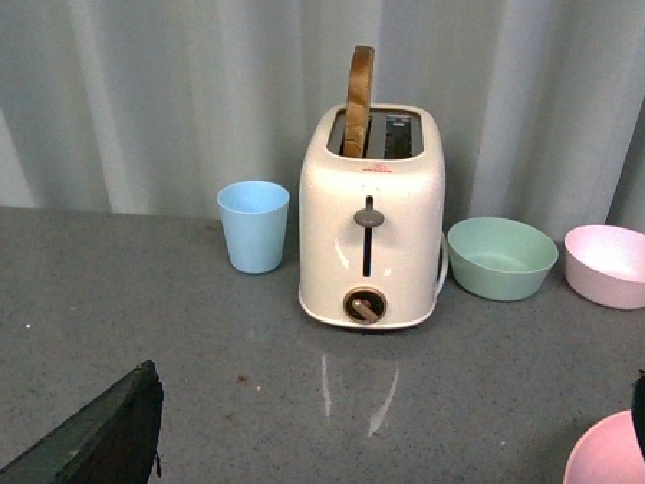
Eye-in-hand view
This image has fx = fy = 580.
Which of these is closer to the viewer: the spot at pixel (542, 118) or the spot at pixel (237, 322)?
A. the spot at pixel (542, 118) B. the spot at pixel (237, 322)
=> B.
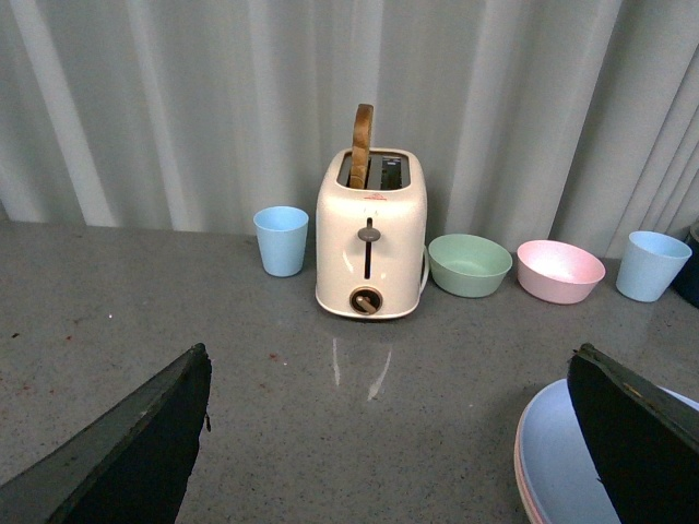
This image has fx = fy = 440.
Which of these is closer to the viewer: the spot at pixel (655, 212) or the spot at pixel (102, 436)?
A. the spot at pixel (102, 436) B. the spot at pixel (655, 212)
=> A.
